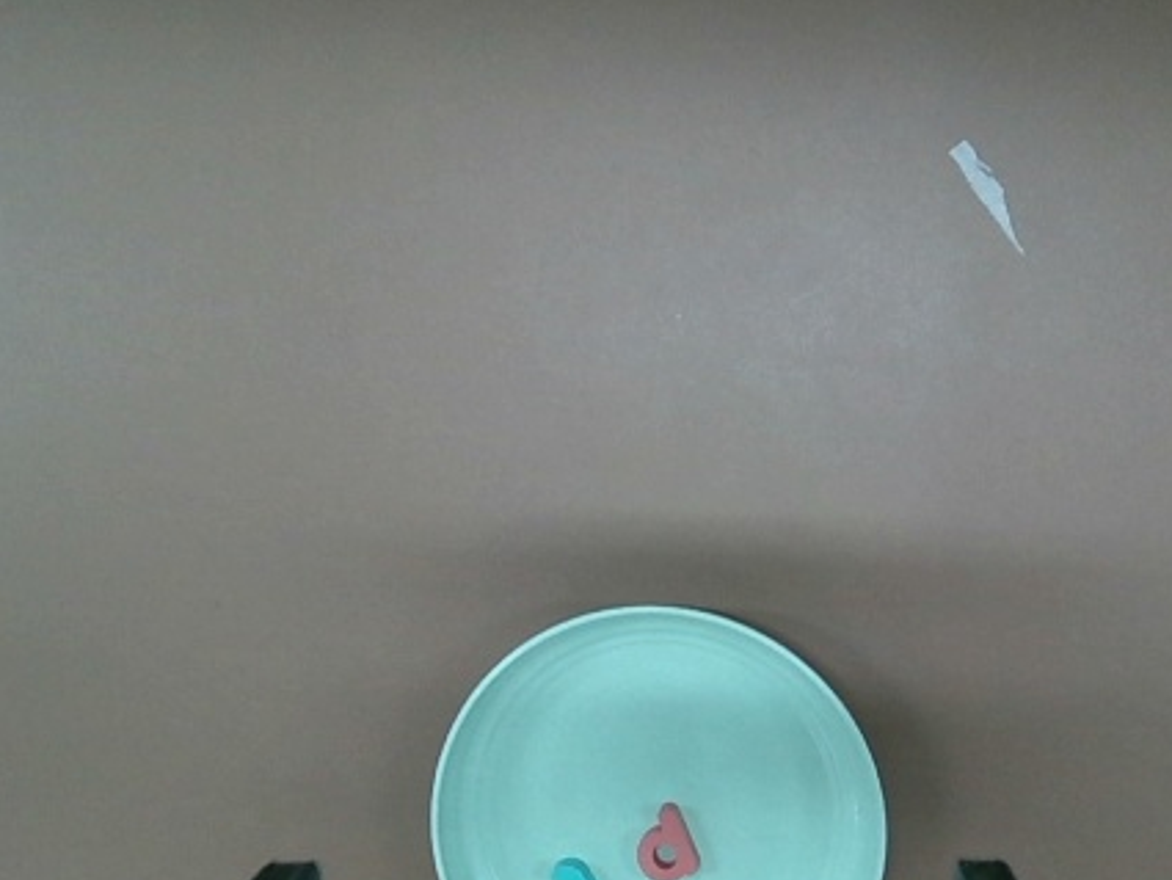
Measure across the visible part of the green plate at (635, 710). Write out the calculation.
Physical size ≈ 19.6 cm
Edges: (434, 828), (883, 828)
Size in pixels = 883 - 434 = 449 px
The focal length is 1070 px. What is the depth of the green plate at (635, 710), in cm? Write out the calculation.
Distance from the camera = focal length × physical size / size in pixels = 1070 × 19.6 / 449 = 46.7 cm
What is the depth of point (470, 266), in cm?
47.5
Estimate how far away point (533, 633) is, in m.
0.485
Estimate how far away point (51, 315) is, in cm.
49.3
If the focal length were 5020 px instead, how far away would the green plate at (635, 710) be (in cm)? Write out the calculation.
Distance from the camera = focal length × physical size / size in pixels = 5020 × 19.6 / 449 = 219.1 cm
